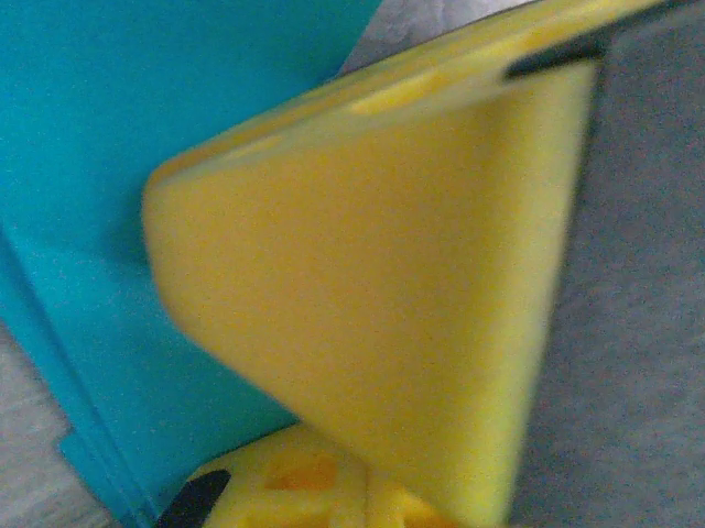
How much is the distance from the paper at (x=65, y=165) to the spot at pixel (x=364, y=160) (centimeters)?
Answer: 3.8 centimeters
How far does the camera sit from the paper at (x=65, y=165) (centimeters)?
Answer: 4.7 centimeters
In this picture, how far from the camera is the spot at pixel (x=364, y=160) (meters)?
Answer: 0.028 meters
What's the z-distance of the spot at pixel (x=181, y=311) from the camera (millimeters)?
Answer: 45 millimeters
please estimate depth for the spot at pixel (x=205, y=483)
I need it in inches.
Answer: 2.4 inches
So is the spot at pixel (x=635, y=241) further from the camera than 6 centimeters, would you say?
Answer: No
